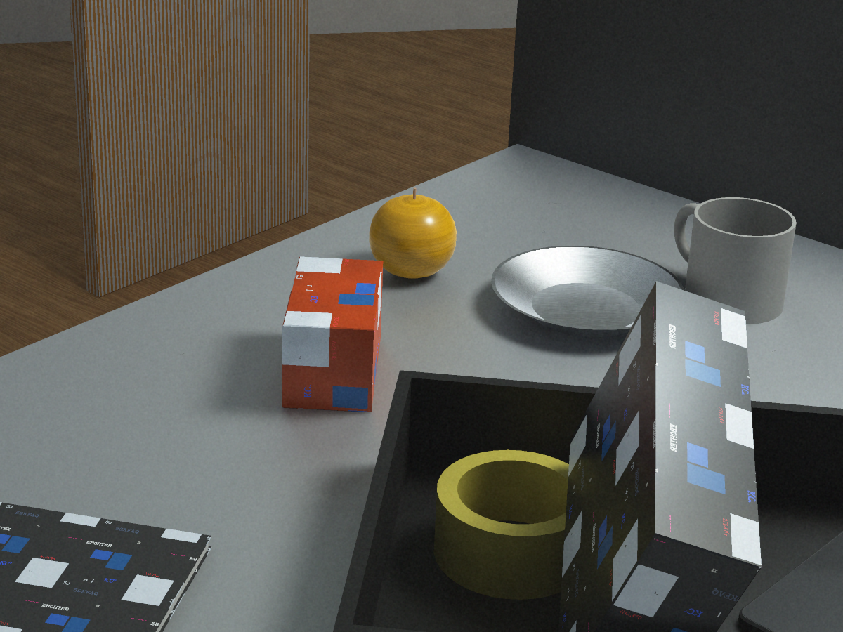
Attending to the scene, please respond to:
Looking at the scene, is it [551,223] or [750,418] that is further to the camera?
[551,223]

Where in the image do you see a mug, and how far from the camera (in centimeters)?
(736,257), 139.2 centimeters

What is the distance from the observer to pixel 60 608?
1016 mm

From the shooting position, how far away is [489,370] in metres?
1.328

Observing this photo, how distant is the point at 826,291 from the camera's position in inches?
58.39

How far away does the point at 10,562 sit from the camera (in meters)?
1.056

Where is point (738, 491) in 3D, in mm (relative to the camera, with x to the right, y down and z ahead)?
(170, 94, 894)

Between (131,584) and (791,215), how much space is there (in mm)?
678

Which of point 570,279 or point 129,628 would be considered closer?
point 129,628

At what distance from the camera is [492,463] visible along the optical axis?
1.108 m

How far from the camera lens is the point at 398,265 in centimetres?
144.4

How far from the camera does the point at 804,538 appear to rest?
3.694 feet

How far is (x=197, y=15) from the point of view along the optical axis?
305.7cm

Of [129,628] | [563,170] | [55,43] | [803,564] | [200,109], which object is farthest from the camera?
[55,43]

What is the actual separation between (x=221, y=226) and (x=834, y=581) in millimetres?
2342

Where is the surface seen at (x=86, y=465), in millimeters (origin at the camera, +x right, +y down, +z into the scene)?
(-237, 105, 1179)

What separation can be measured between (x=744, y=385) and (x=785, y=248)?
0.461 metres

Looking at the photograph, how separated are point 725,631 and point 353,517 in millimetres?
262
